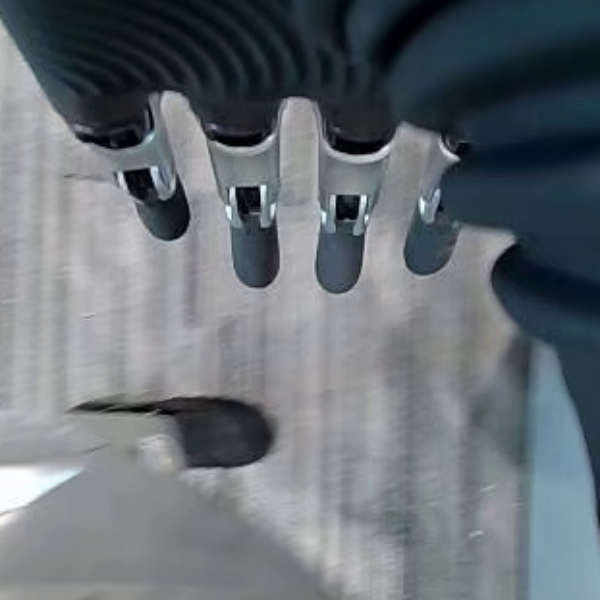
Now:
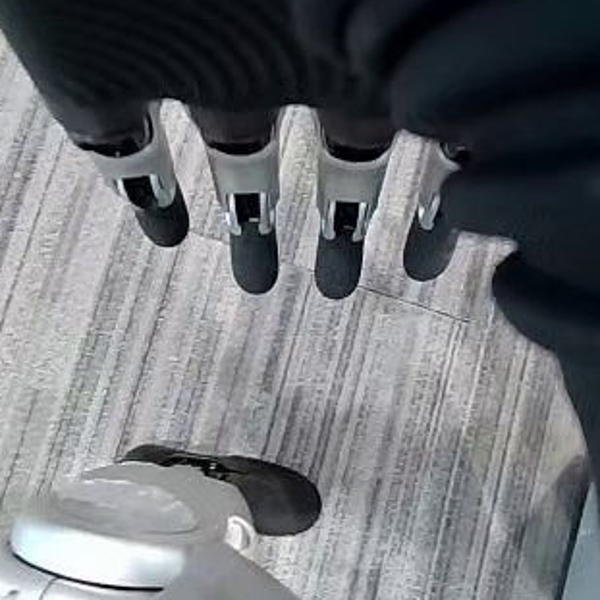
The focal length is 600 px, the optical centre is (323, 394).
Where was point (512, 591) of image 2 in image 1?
[481, 470]
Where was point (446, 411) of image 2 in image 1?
[383, 308]
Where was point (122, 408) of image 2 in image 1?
[50, 373]
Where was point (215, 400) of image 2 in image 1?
[143, 345]
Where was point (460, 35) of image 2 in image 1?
on the gripper
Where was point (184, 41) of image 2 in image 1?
on the gripper
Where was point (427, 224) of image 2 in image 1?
on the gripper
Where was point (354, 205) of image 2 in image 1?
on the gripper
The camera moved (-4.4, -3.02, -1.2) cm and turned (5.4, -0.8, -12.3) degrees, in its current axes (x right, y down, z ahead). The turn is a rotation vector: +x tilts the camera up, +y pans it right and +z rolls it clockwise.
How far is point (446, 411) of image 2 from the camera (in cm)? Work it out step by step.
In image 1: (383, 308)
Lens distortion: small
With the camera's turn undone = (383, 308) rotated by (-5.4, 0.8, 12.3) degrees = (402, 380)
Parallax in x = 402 - 446 = -44 px
Pixels from centre = 402 - 323 = 79 px
Depth = (focal length * move right - pixels from centre * move ahead) / parallax = (600 * (-4.4) - 79 * (-1.2)) / (-44) = (-2640 - (-94.8)) / (-44) = -2545.2 / (-44) = 57.8 cm
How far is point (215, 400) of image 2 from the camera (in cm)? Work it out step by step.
In image 1: (143, 345)
Lens distortion: small
With the camera's turn undone = (143, 345) rotated by (-5.4, 0.8, 12.3) degrees = (162, 365)
Parallax in x = 162 - 215 = -53 px
Pixels from centre = 162 - 323 = -161 px
Depth = (focal length * move right - pixels from centre * move ahead) / parallax = (600 * (-4.4) - (-161) * (-1.2)) / (-53) = (-2640 - 193.2) / (-53) = -2833.2 / (-53) = 53.5 cm
